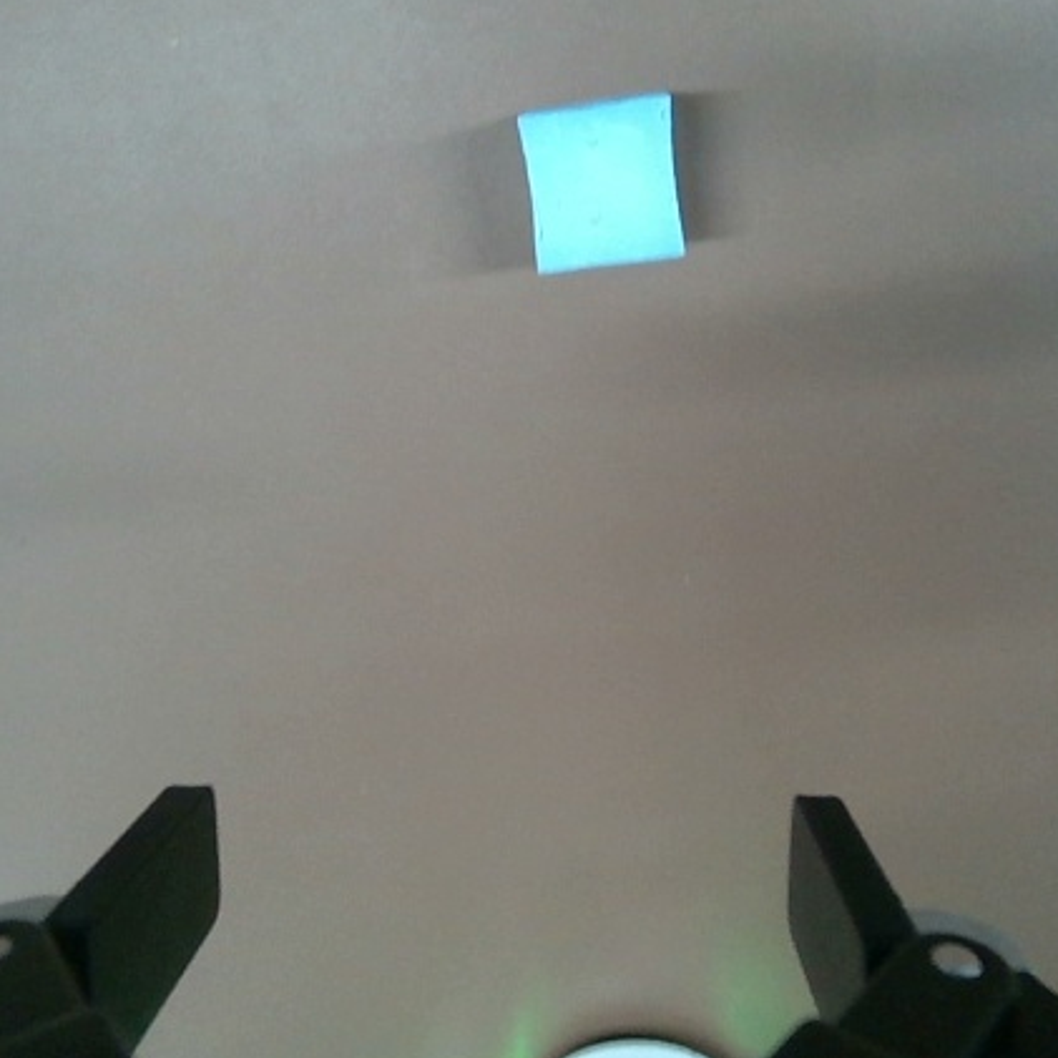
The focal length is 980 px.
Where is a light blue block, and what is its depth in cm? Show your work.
Pixel: (599, 159)
Opposite edges: (593, 103), (613, 266)
Size in pixels = √((613 - 593)² + (266 - 103)²) = 164 px
Physical size ≈ 6.2 cm
Distance from the camera = focal length × physical size / size in pixels = 980 × 6.2 / 164 = 37.0 cm
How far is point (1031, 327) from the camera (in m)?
0.46
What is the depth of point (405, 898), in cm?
60.5
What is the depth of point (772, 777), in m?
0.56
